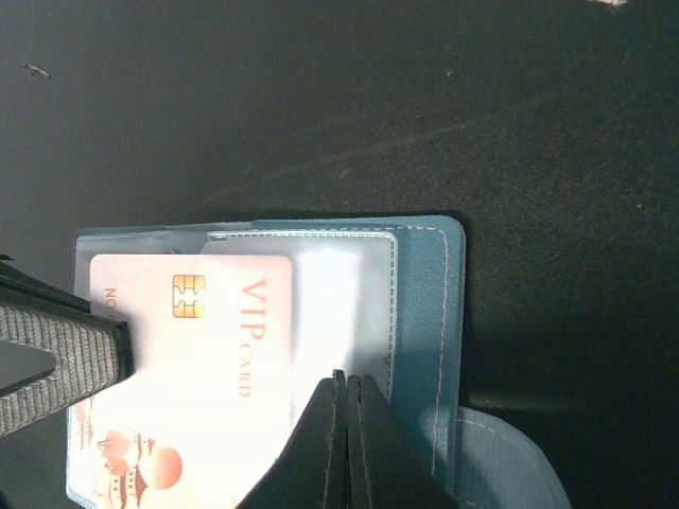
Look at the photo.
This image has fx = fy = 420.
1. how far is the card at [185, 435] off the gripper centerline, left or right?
4.4 cm to the left
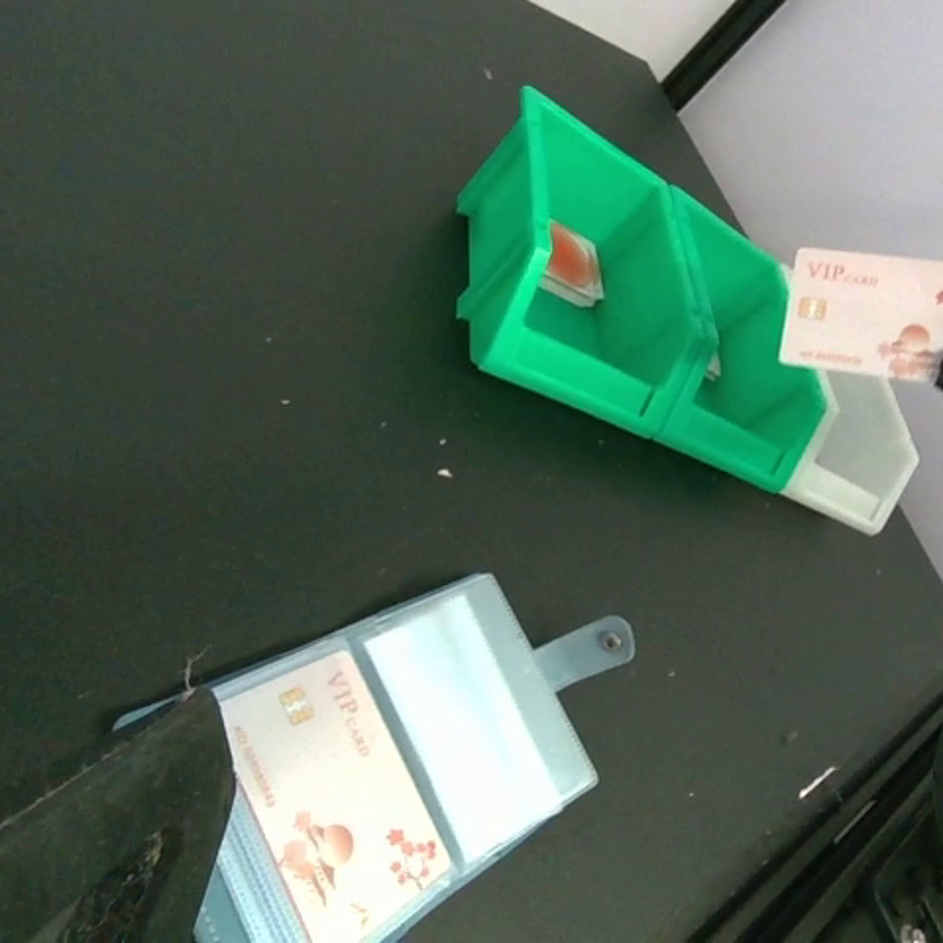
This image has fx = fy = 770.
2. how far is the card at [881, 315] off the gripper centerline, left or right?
12.7 cm to the right
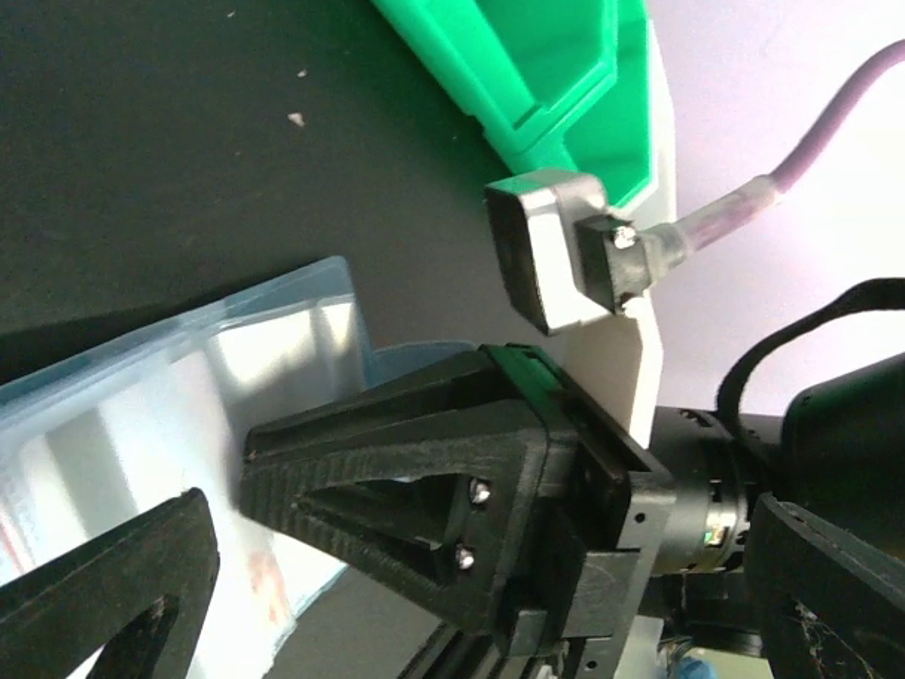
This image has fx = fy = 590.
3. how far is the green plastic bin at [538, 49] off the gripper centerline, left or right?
2.7 cm to the right
